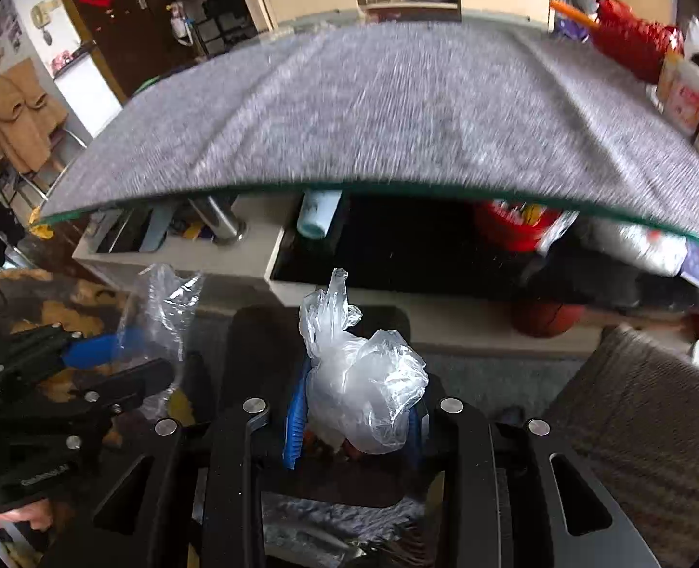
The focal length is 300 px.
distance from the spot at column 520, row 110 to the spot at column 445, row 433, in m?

0.223 metres.

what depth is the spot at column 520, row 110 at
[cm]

16.8 centimetres.

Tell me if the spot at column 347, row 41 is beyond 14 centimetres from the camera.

Yes.

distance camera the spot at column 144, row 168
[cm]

22.9 centimetres.

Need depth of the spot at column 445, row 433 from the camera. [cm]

7.0 centimetres.

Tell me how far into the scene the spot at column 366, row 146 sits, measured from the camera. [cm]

16.8 centimetres.

